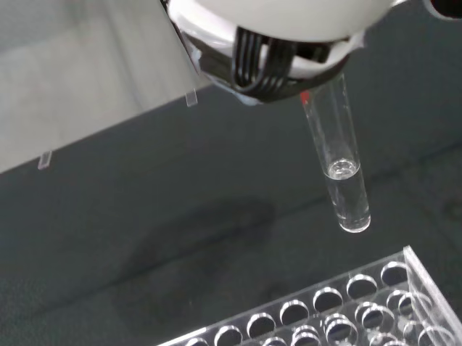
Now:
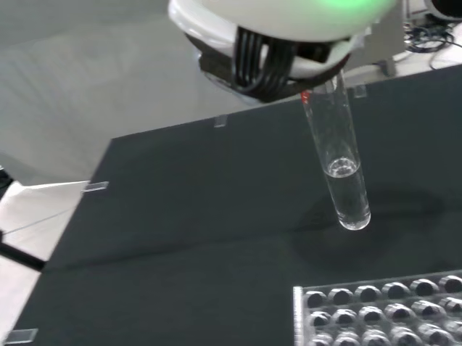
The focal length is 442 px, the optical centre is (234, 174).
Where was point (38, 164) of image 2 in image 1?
out of view
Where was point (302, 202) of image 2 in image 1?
[127, 242]
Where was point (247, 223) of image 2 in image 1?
[64, 284]
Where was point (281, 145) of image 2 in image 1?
[109, 176]
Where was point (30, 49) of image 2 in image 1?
out of view
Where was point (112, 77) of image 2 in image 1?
out of view
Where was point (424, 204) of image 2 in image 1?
[256, 217]
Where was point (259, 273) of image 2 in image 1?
out of view
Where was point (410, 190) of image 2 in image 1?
[242, 202]
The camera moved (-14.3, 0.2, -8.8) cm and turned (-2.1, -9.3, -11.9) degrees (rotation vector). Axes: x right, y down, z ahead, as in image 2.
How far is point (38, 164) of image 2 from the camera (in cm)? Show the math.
In image 1: out of view, so can't triangulate
Depth by eye: about 199.2 cm
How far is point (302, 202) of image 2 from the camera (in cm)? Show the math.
In image 1: (127, 242)
Lens distortion: small
Corrected for the turn = (127, 242) rotated by (2.1, 9.3, 11.9) degrees = (191, 209)
Disparity in x = 191 - 302 = -111 px
Pixels from centre = 191 - 234 = -43 px
Depth = (focal length * move right - pixels from centre * move ahead) / disparity = (442 * (-14.3) - (-43) * (-8.8)) / (-111) = (-6320.6 - 378.4) / (-111) = -6699 / (-111) = 60.4 cm
